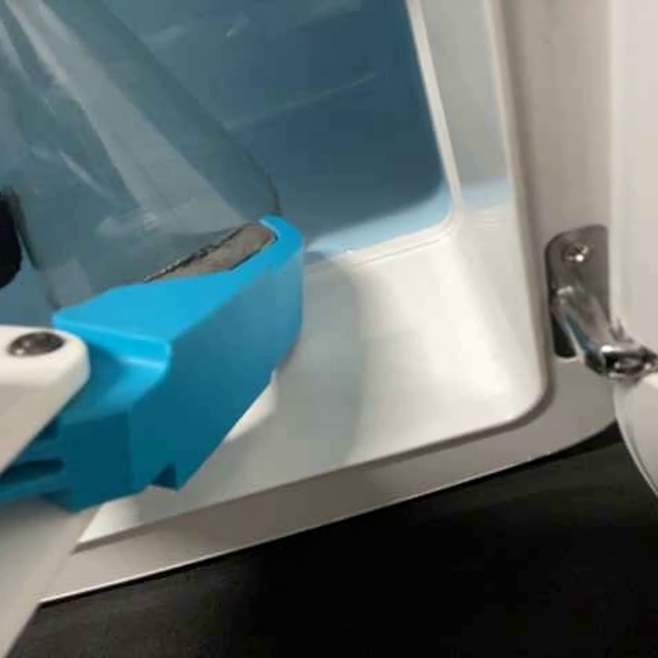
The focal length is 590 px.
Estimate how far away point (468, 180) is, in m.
0.158
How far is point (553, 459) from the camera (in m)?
0.163
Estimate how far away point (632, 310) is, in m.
0.105
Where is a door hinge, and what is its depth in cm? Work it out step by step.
Pixel: (577, 254)
Edge pixels: (562, 233), (628, 381)
Apparent size = √((628 - 562)² + (381 - 233)²) = 162 px
True size ≈ 3.0 cm
Distance from the camera = focal length · true size / apparent size = 590 · 3.0 / 162 = 10.9 cm
